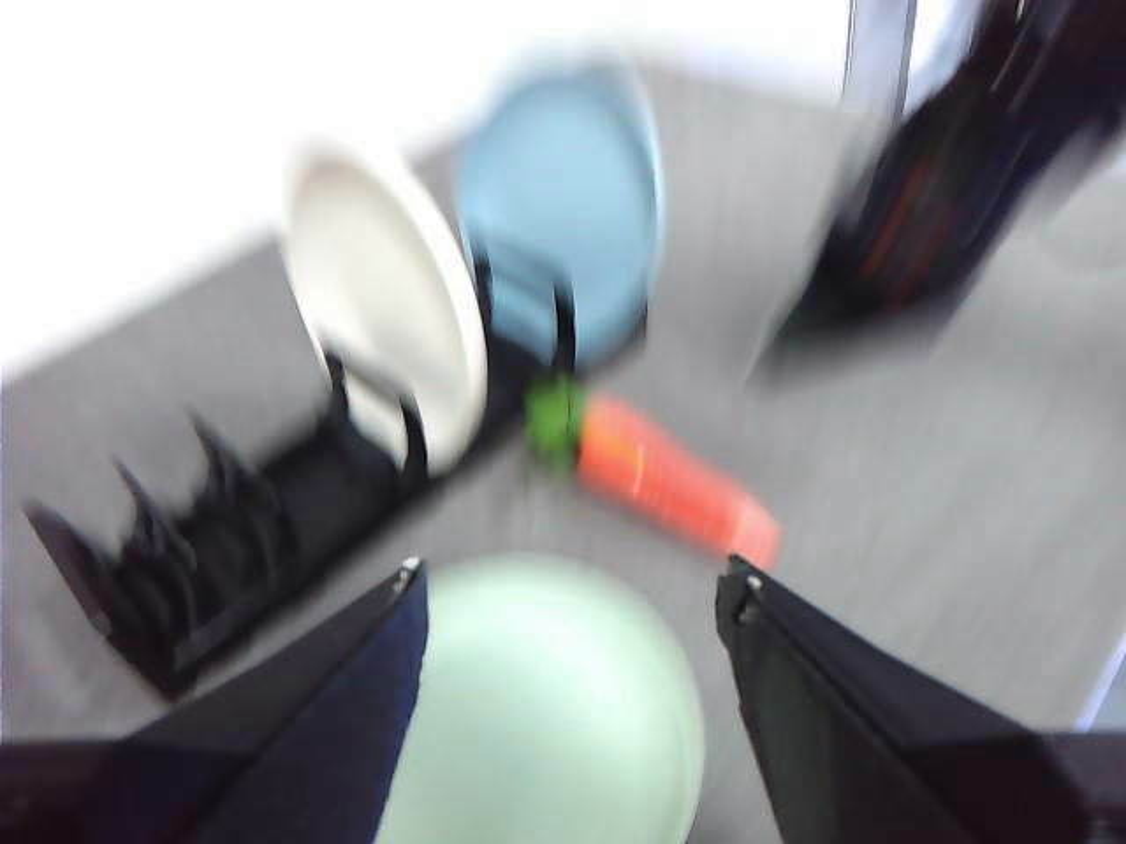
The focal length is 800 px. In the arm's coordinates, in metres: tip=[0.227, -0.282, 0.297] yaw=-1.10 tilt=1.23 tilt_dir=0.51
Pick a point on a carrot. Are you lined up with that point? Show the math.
Carrot: pixel (600, 438)
Spot straight below the gripper: below the image
Gap right in the image: about -0.008 m
Gap up in the image: about 0.282 m
Image right, in the arm's axes = (cos(yaw), sin(yaw)) = (cos(-1.10), sin(-1.10)) = (0.454, -0.891)
Image up, in the arm's axes = (-sin(yaw), cos(yaw)) = (0.891, 0.454)
Move = gap right * image right + gap up * image up = -0.008 * (0.454, -0.891) + 0.282 * (0.891, 0.454) = (0.248, 0.135) m
Goal = tip + move = (0.227, -0.282) + (0.248, 0.135) = (0.475, -0.147) m
Length of the move = sqrt(0.248^2 + 0.135^2) = 0.282 m
Lined up (within 0.02 m)? 0.282 >= 0.02, so no
